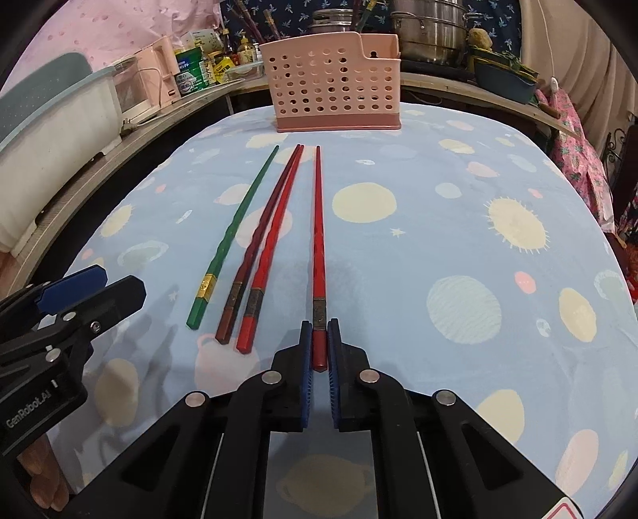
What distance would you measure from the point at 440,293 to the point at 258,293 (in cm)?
10.9

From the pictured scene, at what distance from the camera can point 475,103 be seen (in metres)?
0.496

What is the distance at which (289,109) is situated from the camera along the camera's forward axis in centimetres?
30.2

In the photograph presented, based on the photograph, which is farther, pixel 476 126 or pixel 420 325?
pixel 476 126

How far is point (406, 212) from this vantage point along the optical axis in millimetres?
180

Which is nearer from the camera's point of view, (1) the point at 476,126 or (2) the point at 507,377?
(2) the point at 507,377

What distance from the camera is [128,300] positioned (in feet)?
0.317

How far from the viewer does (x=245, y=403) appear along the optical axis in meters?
0.060

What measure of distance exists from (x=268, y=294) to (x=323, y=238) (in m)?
0.055

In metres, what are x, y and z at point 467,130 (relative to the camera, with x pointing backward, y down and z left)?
(-0.292, -0.215, -0.229)

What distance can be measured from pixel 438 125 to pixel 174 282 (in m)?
0.396

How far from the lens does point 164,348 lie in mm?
131

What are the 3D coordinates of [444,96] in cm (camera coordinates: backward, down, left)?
(-50.5, -48.1, -34.9)

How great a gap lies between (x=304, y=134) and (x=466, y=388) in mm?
333

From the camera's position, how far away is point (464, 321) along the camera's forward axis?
0.121 meters

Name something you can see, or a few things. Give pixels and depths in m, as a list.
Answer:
- green chopstick (235, 227): 0.191 m
- blue planet-print tablecloth (458, 223): 0.167 m
- pink perforated utensil basket (335, 79): 0.253 m

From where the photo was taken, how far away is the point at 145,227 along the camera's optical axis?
220mm

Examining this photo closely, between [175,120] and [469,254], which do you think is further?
[175,120]
